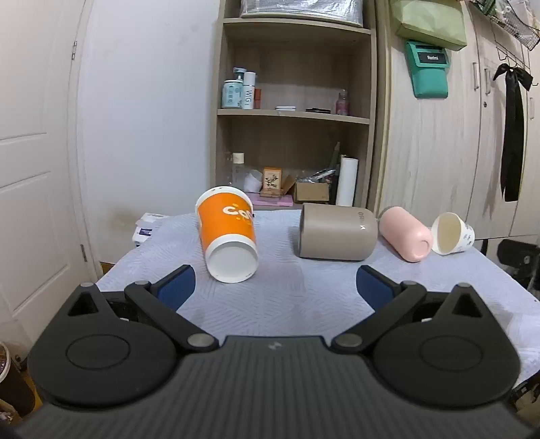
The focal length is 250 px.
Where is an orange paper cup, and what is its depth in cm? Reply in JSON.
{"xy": [223, 209], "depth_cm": 32.2}
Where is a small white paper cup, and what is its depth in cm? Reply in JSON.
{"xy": [452, 235], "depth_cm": 35.0}
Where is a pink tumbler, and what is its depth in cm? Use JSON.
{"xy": [407, 235], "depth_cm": 33.7}
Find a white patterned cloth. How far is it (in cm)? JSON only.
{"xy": [293, 294], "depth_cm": 26.9}
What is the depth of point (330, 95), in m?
0.929
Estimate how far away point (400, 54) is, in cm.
57.0
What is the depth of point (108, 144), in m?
1.075
